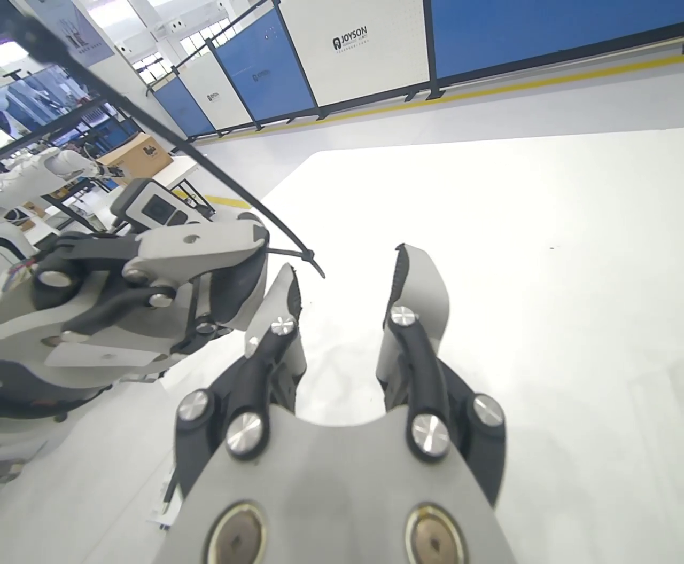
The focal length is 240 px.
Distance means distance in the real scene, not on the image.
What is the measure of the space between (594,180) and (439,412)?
1.208 ft

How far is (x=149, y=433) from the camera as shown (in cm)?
102.5

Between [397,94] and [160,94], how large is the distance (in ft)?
13.386

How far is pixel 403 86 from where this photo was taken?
230.9 centimetres

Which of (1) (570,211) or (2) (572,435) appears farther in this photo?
(1) (570,211)

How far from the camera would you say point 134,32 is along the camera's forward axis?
354.4 centimetres

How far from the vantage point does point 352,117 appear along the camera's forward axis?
99.03 inches

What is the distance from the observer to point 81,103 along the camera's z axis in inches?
116.77

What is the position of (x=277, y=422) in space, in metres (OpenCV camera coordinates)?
(-0.021, 0.040, 0.061)

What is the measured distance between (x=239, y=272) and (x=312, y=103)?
135.76 inches

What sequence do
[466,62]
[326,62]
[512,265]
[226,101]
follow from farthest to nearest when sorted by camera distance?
1. [226,101]
2. [326,62]
3. [466,62]
4. [512,265]

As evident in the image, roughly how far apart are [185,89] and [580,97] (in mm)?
4827

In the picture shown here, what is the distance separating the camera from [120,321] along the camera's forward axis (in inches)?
4.39

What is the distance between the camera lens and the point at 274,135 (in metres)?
3.033

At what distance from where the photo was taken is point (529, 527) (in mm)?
146

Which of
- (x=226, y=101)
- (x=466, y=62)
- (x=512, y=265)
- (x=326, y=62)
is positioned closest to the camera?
(x=512, y=265)

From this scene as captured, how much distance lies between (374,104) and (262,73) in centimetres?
151.8

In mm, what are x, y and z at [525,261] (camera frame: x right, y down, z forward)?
(177, -2, 254)

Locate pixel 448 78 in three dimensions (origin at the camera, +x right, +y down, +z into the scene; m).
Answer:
(0.786, -1.640, 2.102)

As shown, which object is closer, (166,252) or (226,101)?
(166,252)

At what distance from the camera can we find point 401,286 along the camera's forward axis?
3.81 inches

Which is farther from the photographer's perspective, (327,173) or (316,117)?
(316,117)

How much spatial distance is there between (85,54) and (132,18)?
93.7 centimetres
